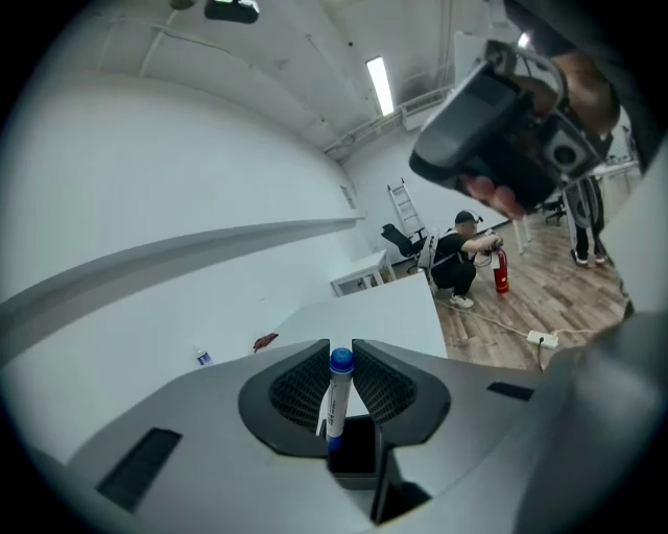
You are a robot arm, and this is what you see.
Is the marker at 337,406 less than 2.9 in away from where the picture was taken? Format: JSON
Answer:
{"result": false}
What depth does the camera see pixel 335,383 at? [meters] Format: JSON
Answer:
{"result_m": 0.100}
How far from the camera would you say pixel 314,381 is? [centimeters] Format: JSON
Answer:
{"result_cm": 8.6}
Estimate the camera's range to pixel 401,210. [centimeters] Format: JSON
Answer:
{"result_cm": 307.0}
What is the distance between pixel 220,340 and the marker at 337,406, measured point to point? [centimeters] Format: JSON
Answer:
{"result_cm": 83.7}
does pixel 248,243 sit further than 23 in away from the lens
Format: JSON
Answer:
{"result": true}
